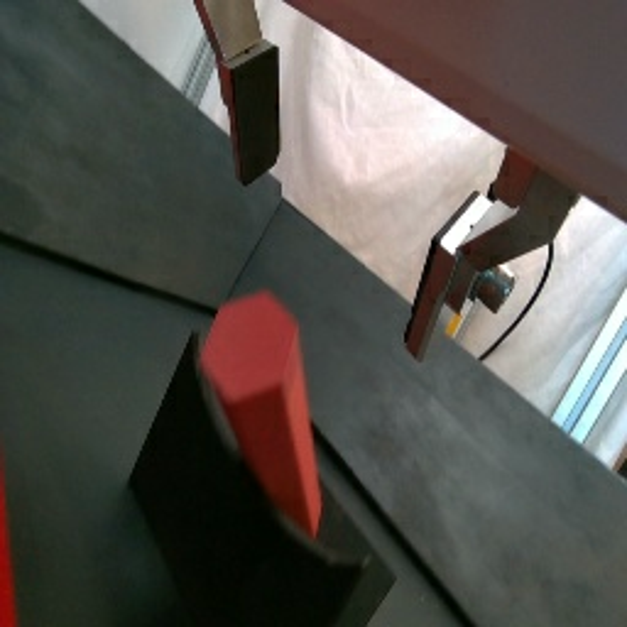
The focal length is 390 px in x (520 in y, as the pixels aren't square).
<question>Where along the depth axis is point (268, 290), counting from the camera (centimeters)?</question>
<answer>53 cm from the camera.</answer>
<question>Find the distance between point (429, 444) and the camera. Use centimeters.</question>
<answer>40 cm.</answer>
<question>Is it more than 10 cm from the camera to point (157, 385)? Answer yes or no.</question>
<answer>yes</answer>
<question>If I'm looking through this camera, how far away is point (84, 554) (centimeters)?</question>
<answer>Estimated at 16 cm.</answer>
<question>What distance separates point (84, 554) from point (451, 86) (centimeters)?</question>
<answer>Roughly 19 cm.</answer>
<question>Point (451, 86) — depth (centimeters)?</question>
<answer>Maybe 7 cm.</answer>
